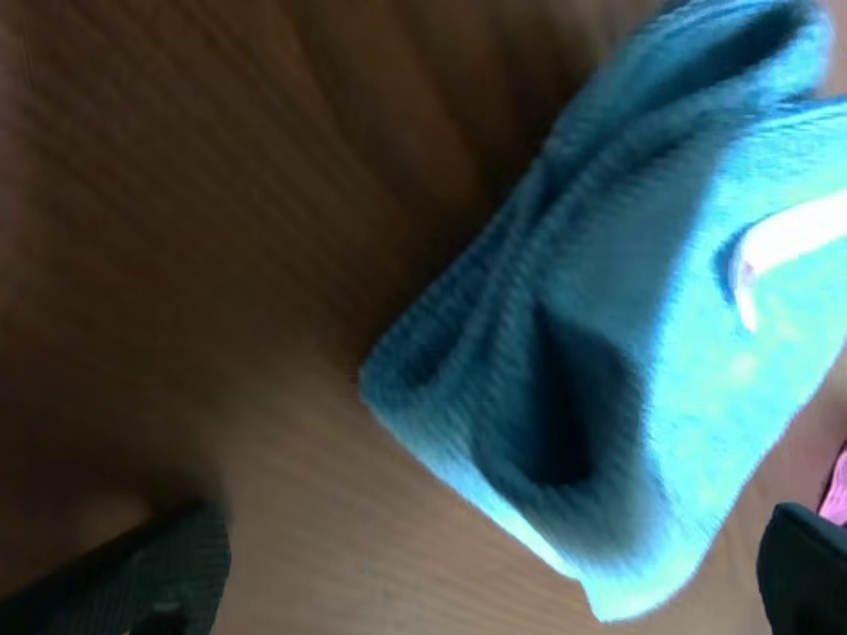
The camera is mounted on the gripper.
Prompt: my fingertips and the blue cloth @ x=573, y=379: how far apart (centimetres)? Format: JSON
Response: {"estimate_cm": 2.9}

